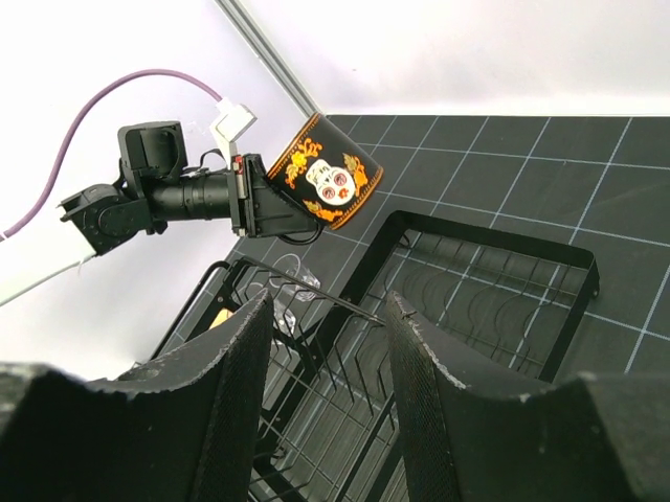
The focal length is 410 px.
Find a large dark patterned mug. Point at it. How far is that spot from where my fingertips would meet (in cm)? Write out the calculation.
Where the fingertips would meet: pixel (328, 300), depth ≈ 14.9 cm
Large dark patterned mug: pixel (325, 172), depth ≈ 47.2 cm
Ahead = object depth − fingertip depth = 47.2 − 14.9 = 32.3 cm
Right of the fingertips ≈ -1.0 cm
Down from the fingertips ≈ -10.8 cm
Straight-line distance = √(ahead² + right² + down²) = √(32.3² + (-1.0)² + (-10.8)²) = 34.1 cm
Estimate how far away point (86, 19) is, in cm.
68.9
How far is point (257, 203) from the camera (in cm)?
51.0
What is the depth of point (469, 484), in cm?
6.7
